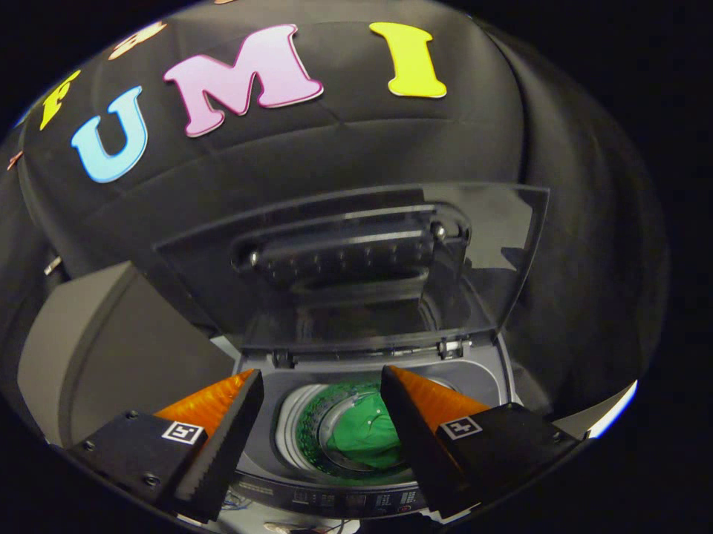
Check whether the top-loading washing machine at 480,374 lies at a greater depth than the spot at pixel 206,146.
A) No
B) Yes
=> A) No
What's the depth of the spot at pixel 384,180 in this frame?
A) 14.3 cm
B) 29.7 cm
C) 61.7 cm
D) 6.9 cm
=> C) 61.7 cm
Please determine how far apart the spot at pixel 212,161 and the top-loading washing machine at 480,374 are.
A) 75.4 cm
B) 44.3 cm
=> A) 75.4 cm
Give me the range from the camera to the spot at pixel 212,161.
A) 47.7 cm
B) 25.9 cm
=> A) 47.7 cm
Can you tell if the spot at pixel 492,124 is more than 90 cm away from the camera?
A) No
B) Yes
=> A) No
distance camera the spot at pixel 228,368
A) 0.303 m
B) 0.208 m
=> A) 0.303 m
